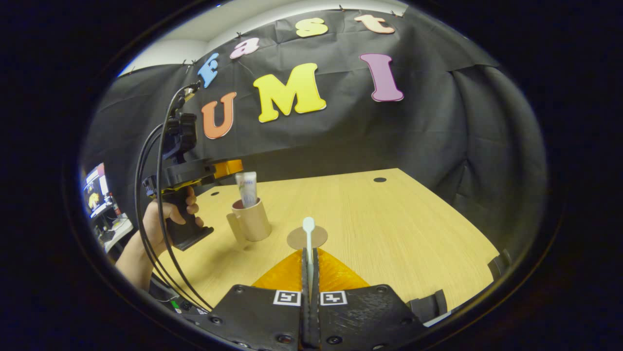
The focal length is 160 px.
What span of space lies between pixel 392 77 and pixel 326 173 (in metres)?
0.63

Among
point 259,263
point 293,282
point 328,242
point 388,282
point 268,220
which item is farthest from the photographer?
point 268,220

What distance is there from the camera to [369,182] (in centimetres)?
58.4

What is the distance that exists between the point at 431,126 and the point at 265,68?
3.089 ft

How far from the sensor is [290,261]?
0.368 ft

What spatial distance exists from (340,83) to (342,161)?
428 millimetres

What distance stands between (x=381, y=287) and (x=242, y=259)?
0.987 ft

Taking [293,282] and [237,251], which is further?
[237,251]

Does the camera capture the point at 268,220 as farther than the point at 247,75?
No

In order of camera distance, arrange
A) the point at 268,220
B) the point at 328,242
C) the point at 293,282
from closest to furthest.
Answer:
the point at 293,282, the point at 328,242, the point at 268,220

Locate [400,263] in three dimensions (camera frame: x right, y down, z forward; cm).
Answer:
(14.9, 15.9, 19.5)

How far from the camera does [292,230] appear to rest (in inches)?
14.08

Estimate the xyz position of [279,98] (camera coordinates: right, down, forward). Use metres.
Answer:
(-0.168, -0.471, 0.684)

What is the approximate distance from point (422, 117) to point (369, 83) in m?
0.29

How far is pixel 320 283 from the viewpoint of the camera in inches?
3.17

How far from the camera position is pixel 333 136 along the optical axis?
0.68 m

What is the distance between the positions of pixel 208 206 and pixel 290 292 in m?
0.71

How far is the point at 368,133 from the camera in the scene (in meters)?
0.63

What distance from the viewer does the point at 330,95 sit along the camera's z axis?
61.3 centimetres

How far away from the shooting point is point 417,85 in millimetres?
458

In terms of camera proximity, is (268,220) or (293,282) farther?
(268,220)

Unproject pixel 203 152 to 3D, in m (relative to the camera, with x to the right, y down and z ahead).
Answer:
(-0.797, -0.228, 0.928)

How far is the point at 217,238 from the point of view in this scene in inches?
13.92
